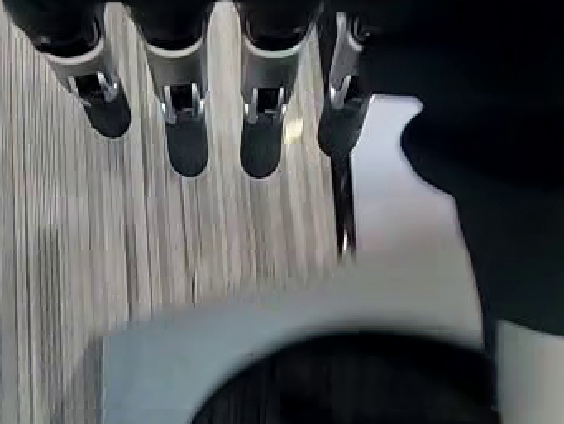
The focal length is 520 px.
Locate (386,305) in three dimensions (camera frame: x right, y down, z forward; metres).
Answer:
(0.070, 0.063, 0.350)

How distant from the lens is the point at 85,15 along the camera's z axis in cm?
8.9

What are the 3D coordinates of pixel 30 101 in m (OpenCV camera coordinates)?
(-0.365, -0.157, 0.762)

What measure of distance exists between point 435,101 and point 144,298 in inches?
30.02

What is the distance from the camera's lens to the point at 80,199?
30.09 inches

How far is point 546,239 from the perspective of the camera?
7.3 cm

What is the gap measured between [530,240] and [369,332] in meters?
0.293

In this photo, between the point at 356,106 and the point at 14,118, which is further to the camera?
the point at 14,118

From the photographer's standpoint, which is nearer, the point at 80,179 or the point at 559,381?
the point at 559,381

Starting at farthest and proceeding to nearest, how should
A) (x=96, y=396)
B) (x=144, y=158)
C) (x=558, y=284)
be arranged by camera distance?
(x=144, y=158) > (x=96, y=396) > (x=558, y=284)

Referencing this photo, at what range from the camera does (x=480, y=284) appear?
3.52 inches

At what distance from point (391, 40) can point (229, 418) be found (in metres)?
0.409

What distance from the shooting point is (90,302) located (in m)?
0.720

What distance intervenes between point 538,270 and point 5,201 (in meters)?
0.739

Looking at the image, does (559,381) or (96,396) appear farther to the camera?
(96,396)

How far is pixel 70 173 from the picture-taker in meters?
0.768

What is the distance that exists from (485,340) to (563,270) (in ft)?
0.094

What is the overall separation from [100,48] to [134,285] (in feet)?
2.306

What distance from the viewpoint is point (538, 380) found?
9.1 centimetres

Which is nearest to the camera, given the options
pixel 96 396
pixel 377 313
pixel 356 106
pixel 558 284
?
pixel 558 284

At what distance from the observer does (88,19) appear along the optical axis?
0.091m

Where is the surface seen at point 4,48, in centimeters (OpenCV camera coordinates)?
(-39.7, -22.9, 76.1)

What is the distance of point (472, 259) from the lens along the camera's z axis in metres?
0.088
